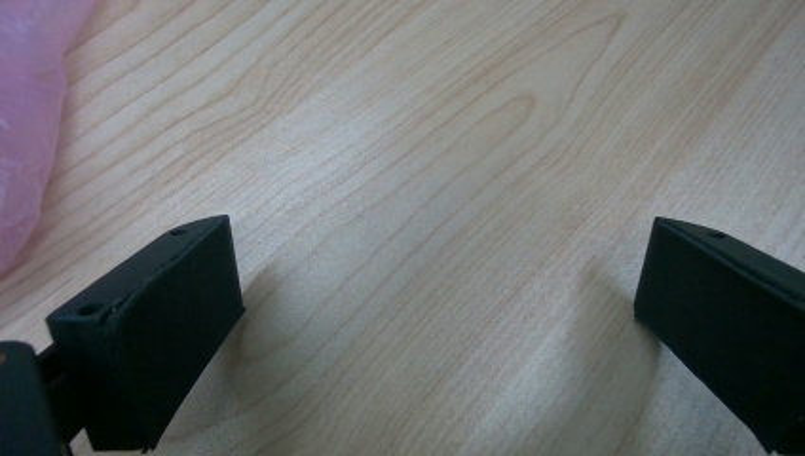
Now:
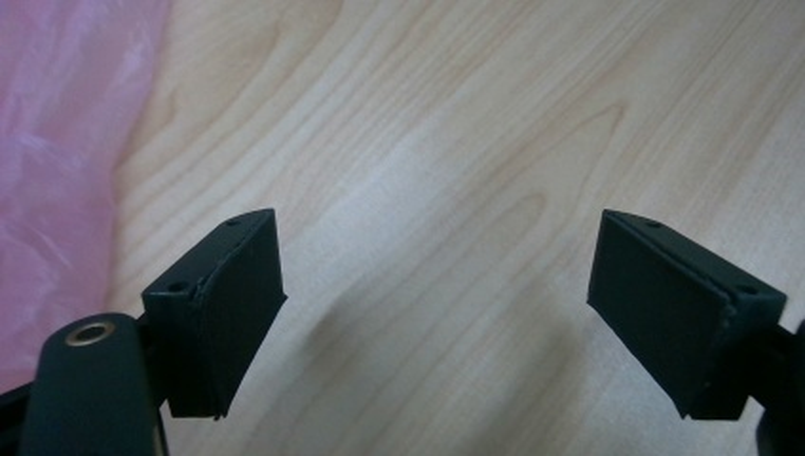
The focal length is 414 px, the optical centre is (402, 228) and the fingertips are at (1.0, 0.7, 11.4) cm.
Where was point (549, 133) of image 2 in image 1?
[543, 39]
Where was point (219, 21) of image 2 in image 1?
out of view
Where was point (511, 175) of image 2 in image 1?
[501, 76]
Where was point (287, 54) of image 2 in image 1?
out of view
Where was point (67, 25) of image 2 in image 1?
out of view
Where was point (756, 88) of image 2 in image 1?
[759, 6]
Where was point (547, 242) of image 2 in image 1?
[536, 141]
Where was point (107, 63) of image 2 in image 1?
out of view
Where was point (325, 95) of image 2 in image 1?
out of view
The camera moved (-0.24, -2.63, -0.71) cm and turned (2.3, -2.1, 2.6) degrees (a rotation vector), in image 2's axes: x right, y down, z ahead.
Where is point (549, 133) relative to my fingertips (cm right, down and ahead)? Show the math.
In image 1: (543, 39)
Lens distortion: small
Corrected for the turn = (543, 39) rotated by (-2.3, 2.1, -2.6) degrees = (549, 50)
Parallax in y = 50 - 133 = -83 px
Pixels from centre = 50 - 228 = -178 px
Depth = (focal length · move down - pixels from centre · move ahead) / parallax = (414 · (-2.63) - (-178) · (-0.71)) / (-83) = (-1088.82 - 126.38) / (-83) = -1215.2 / (-83) = 14.6 cm
Right of the camera = (x - centre x) · depth / focal length = (549 - 402) · 14.6 / 414 = 5.2 cm
Down from the camera = (y - centre y) · depth / focal length = (133 - 228) · 14.6 / 414 = -3.4 cm
From the fingertips = (right, down, depth) - fingertips = (5.2, -3.4, 14.6) - (1.0, 0.7, 11.4) = (4.2, -4.1, 3.2) cm
Between the fingers? no
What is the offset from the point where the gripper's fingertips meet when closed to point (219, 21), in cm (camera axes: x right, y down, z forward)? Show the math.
In image 1: out of view, so can't triangulate
Estimated depth ≈ 17.7 cm
Right of the camera = (x - centre x) · depth / focal length = (219 - 402) · 17.7 / 414 = -7.8 cm
Down from the camera = (y - centre y) · depth / focal length = (21 - 228) · 17.7 / 414 = -8.8 cm
From the fingertips = (right, down, depth) - fingertips = (-7.8, -8.8, 17.7) - (1.0, 0.7, 11.4) = (-8.8, -9.5, 6.3) cm
Between the fingers? no
